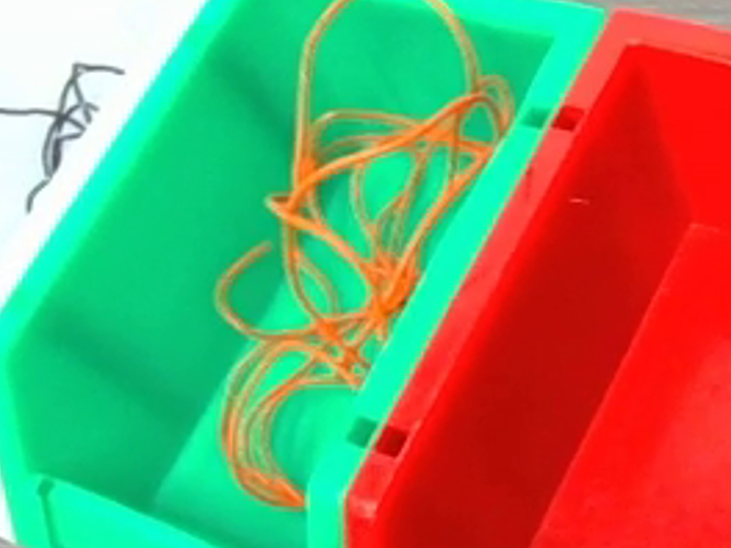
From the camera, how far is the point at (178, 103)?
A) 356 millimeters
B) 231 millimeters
A)

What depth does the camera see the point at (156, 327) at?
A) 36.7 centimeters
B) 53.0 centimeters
A)

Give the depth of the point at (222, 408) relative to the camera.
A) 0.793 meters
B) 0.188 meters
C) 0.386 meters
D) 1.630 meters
C)

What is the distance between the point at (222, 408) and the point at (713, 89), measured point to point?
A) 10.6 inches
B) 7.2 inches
B)

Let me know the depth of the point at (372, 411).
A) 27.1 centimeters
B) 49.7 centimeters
A)

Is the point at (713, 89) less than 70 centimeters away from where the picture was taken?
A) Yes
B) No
A)

